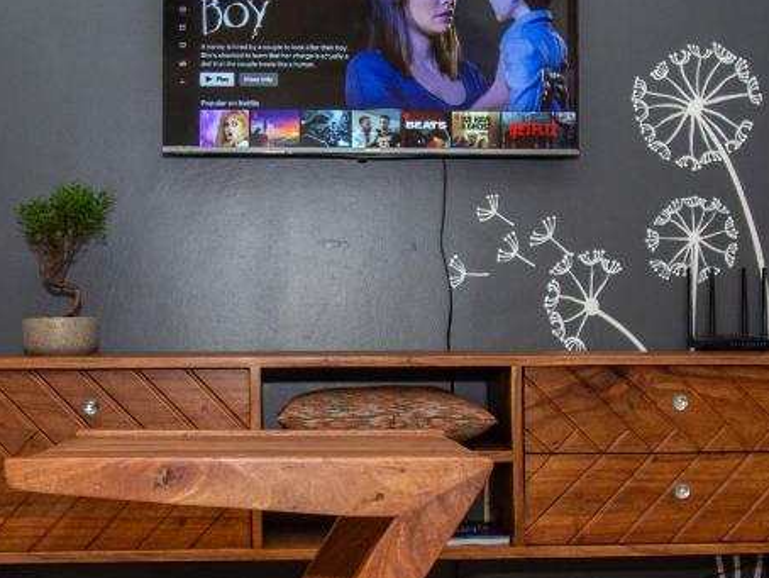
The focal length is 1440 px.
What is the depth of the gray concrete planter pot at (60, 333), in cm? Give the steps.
Opposite edges: (22, 336), (98, 336)
Real span ≈ 16.5 cm
Span in pixels = 98 − 22 = 76 px
Depth = focal length × real span ÷ span in pixels = 1440 × 16.5 ÷ 76 = 312.6 cm
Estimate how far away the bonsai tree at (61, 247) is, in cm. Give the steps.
Opposite edges: (70, 182), (70, 315)
Real span ≈ 29.4 cm
Span in pixels = 315 − 182 = 133 px
Depth = focal length × real span ÷ span in pixels = 1440 × 29.4 ÷ 133 = 318.3 cm
